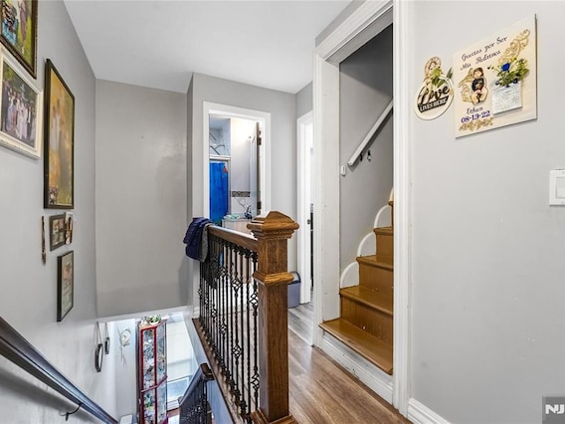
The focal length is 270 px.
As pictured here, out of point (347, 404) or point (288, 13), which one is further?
point (288, 13)

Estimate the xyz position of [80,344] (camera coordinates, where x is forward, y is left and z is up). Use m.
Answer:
(2.36, 1.73, -1.14)

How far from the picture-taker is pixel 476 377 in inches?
45.7

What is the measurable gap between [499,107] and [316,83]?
144 centimetres

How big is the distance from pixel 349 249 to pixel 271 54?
1.97 meters

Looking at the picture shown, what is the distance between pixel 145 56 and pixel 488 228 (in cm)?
310

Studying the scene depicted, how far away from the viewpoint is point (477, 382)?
3.80ft

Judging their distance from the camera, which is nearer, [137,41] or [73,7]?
[73,7]

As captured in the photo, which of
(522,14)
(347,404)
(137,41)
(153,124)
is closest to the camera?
(522,14)

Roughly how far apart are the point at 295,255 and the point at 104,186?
239 cm

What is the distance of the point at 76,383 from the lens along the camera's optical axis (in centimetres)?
214

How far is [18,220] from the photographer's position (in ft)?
4.30

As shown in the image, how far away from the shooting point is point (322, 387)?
5.71 ft

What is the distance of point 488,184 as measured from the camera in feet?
3.67

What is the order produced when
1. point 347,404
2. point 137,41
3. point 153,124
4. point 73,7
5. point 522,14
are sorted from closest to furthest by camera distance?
point 522,14
point 347,404
point 73,7
point 137,41
point 153,124

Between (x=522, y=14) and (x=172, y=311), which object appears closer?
(x=522, y=14)

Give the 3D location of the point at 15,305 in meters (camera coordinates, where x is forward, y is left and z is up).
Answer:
(1.25, 1.20, -0.42)

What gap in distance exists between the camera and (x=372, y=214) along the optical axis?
2.45 metres

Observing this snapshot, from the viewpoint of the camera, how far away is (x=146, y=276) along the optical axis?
335cm

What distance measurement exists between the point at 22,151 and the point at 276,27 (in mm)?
1924

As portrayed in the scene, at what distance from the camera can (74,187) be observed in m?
2.31

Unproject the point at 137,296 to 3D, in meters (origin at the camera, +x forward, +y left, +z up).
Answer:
(3.32, 1.75, -1.02)

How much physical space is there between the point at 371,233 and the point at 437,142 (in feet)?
4.01
